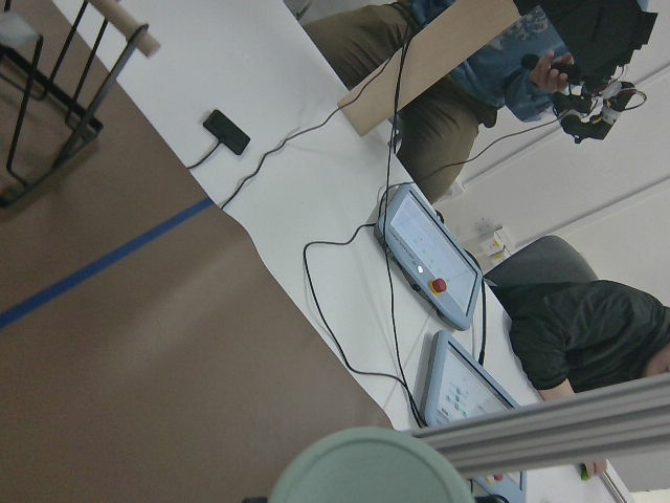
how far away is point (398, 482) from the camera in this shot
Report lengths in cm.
14.2

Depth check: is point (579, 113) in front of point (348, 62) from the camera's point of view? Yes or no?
yes

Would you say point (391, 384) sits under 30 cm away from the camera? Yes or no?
no

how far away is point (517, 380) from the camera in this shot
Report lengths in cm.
111.1

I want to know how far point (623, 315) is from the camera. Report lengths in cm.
119.1

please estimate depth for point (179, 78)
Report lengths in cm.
74.9

